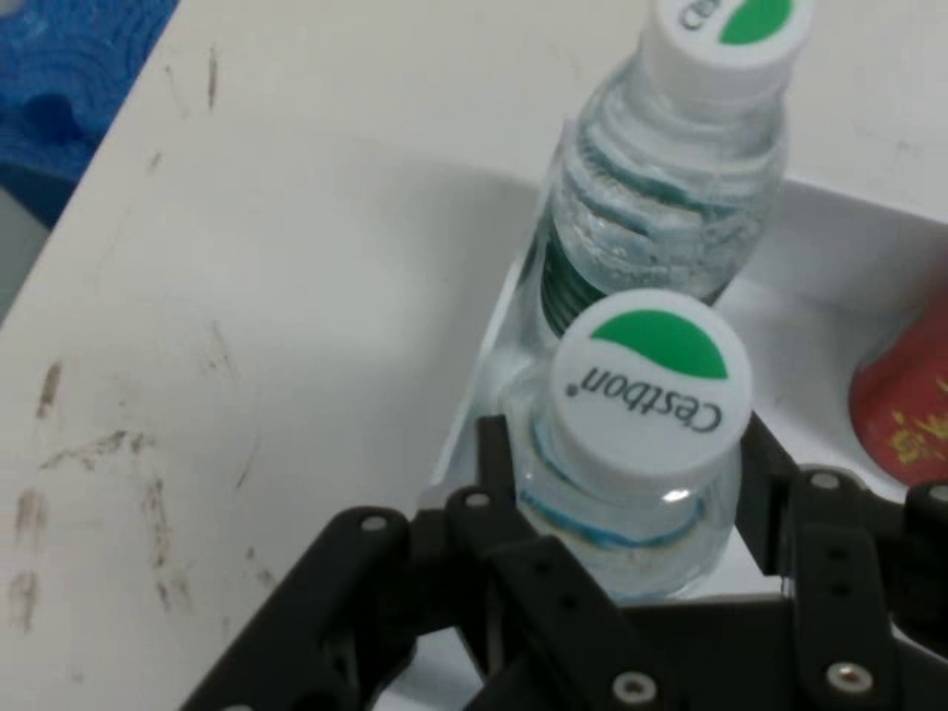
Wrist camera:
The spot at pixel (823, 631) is 23 cm above the table.
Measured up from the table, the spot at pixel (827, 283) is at 2 cm.
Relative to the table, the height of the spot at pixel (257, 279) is 0 cm.
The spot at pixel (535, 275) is 6 cm above the table.
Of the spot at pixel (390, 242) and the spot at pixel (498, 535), the spot at pixel (498, 535) is higher.
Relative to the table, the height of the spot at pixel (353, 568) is 21 cm.
